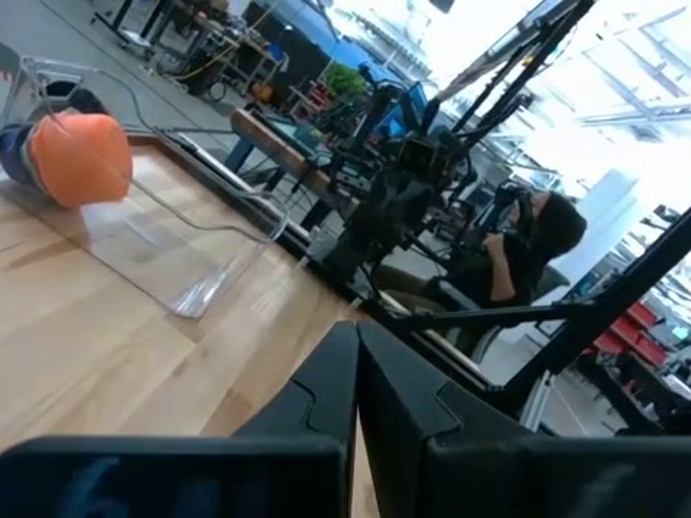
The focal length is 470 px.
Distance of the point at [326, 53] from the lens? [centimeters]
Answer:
approximately 500.9cm
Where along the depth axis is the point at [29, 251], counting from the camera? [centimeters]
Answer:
approximately 34.9cm
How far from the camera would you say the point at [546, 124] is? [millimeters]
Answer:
approximately 4816mm
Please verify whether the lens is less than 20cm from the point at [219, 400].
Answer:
no
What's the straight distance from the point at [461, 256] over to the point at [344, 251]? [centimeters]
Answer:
approximately 138.4cm
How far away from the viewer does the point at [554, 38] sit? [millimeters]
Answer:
approximately 1621mm
